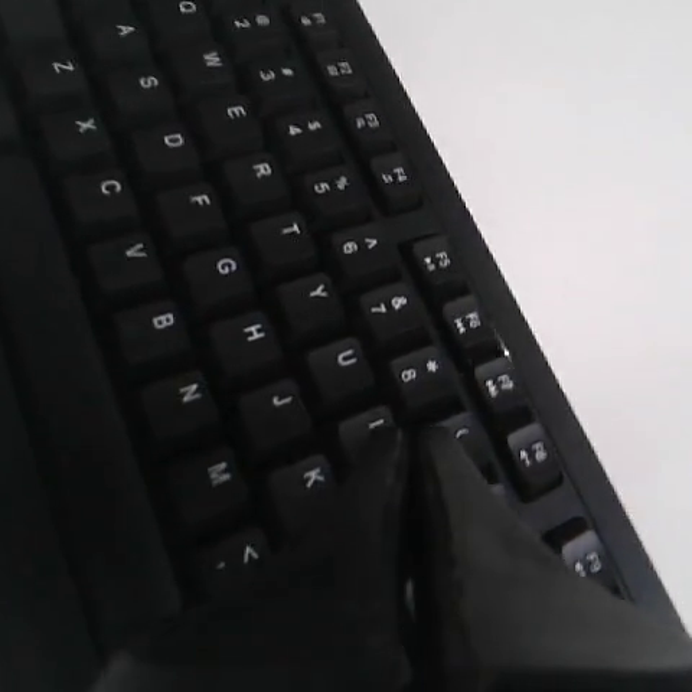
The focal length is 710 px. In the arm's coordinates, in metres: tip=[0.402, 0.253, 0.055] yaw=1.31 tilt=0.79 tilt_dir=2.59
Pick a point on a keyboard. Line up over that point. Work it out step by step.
Keyboard: pixel (222, 273)
Spot straight below the gripper: (346, 540)
Offset right in the picture ~ -0.034 m
Offset up in the picture ~ 0.062 m
Picture right, in the arm's axes = (cos(yaw), sin(yaw)) = (cos(1.31), sin(1.31)) = (0.258, 0.966)
Picture up, in the arm's axes = (-sin(yaw), cos(yaw)) = (-0.966, 0.258)
Move = offset right * picture right + offset up * picture up = -0.034 * (0.258, 0.966) + 0.062 * (-0.966, 0.258) = (-0.069, -0.017) m
Goal = tip + move = (0.402, 0.253) + (-0.069, -0.017) = (0.333, 0.236) m
Distance to move = sqrt((-0.069)**2 + (-0.017)**2) = 0.071 m
Already lined up (within 0.02 m)? 0.071 >= 0.02, so no
